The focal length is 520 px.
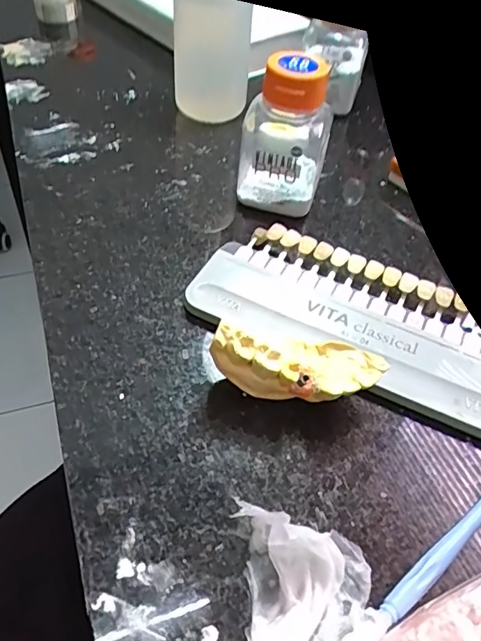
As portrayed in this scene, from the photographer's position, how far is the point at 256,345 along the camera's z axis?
184mm

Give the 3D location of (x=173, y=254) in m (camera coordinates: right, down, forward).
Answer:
(-0.032, -0.032, 0.251)

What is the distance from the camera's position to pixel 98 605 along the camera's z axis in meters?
0.149

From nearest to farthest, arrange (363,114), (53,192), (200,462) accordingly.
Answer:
1. (200,462)
2. (53,192)
3. (363,114)

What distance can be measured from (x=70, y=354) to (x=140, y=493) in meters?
0.065

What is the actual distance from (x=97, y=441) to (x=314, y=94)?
7.12 inches

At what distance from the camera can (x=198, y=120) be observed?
0.342m

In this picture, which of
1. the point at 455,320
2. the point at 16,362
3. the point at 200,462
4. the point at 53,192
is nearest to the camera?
the point at 200,462

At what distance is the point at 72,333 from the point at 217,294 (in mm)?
63

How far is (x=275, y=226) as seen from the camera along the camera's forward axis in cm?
25.5

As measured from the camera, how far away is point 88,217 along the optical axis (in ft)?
0.860

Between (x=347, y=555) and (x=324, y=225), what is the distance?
170 mm

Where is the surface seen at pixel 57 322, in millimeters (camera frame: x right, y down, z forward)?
(-76, 1, 214)

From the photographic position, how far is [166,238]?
0.844 feet

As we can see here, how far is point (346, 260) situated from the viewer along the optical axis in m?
0.247

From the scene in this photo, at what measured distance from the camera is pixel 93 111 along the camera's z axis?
0.327m

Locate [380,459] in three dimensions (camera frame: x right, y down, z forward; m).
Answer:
(0.051, 0.051, 0.188)

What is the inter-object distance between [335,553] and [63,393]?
11.1cm

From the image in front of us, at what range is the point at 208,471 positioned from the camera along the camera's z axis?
7.06 inches

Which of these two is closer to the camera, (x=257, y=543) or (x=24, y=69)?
(x=257, y=543)

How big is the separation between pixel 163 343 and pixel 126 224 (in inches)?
3.25

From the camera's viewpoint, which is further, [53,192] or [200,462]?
[53,192]

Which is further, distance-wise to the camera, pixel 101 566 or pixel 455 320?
pixel 455 320
